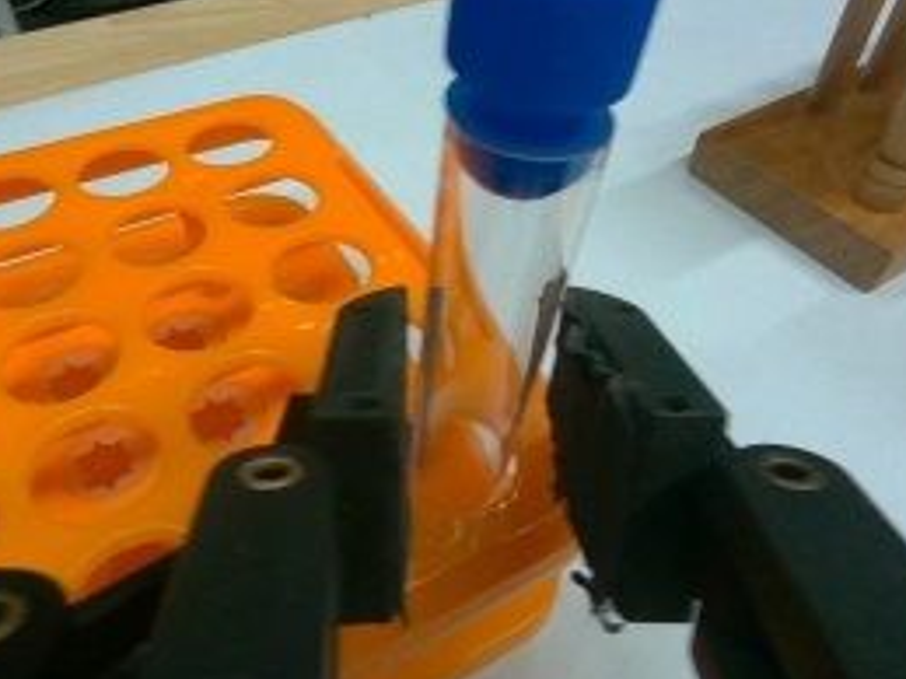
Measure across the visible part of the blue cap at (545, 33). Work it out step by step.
Physical size ~ 1.3 cm
Edges: (449, 33), (645, 33)
Size in the image = 645 - 449 = 196 px
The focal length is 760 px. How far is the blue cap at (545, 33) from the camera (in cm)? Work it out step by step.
Depth = focal length * physical size / size in the image = 760 * 1.3 / 196 = 5.0 cm
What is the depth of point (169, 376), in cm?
11.8
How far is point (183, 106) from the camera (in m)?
0.261
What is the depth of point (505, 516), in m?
0.095
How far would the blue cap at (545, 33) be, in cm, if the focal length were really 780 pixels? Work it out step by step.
Depth = focal length * physical size / size in the image = 780 * 1.3 / 196 = 5.2 cm
